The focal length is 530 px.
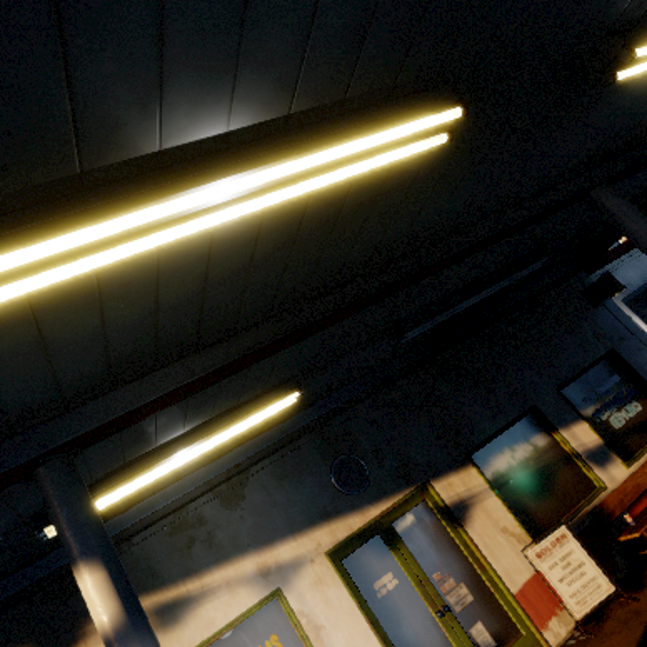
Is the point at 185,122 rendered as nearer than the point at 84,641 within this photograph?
Yes

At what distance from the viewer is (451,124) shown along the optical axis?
11.4ft

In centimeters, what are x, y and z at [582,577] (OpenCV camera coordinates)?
(337, 336, 764)

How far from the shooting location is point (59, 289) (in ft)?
7.82

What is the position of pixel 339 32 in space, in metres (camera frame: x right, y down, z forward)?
(0.05, -1.20, 2.21)

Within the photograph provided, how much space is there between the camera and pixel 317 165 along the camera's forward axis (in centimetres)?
269

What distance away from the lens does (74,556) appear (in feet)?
10.4

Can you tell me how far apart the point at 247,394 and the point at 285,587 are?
291 centimetres

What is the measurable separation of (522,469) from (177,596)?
18.0 ft

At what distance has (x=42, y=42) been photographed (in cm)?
147

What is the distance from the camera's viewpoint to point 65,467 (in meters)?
3.38

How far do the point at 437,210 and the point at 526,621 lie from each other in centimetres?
600

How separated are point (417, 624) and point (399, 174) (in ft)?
20.0

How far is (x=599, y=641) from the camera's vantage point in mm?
7003

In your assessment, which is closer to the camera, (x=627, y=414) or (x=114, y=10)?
(x=114, y=10)

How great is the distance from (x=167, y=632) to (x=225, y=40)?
259 inches

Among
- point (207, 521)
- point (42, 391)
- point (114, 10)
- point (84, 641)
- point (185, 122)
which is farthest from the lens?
point (207, 521)

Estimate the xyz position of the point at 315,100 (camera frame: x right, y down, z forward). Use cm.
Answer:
(-5, -103, 246)

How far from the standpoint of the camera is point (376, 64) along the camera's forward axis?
8.28ft

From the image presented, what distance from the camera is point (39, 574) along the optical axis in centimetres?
594

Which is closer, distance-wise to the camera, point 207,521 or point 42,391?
point 42,391

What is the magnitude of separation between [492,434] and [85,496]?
6.95 meters

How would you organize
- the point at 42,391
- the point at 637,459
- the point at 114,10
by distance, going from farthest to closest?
the point at 637,459
the point at 42,391
the point at 114,10
